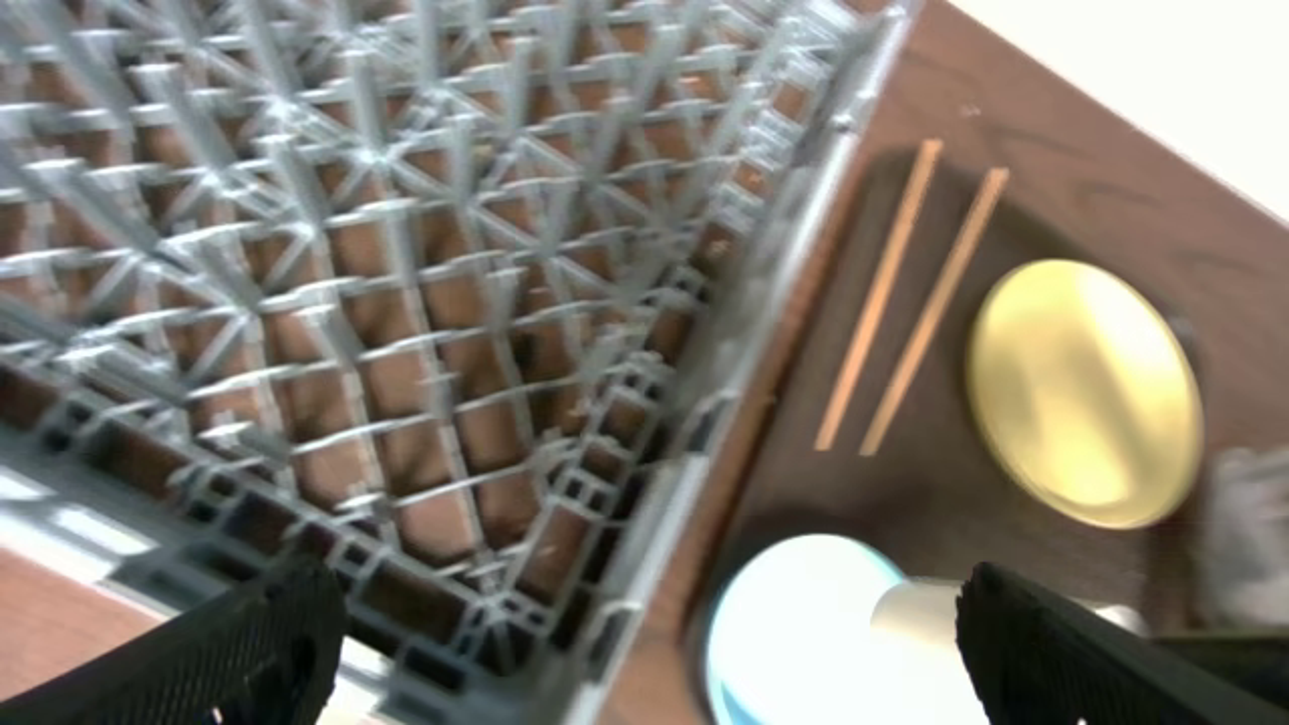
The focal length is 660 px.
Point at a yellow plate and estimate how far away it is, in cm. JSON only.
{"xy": [1080, 379], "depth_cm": 45.9}
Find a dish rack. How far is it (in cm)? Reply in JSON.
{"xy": [409, 232], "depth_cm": 34.9}
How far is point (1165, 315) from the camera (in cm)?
50.6
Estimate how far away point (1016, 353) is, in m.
0.449
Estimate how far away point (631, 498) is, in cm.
34.4
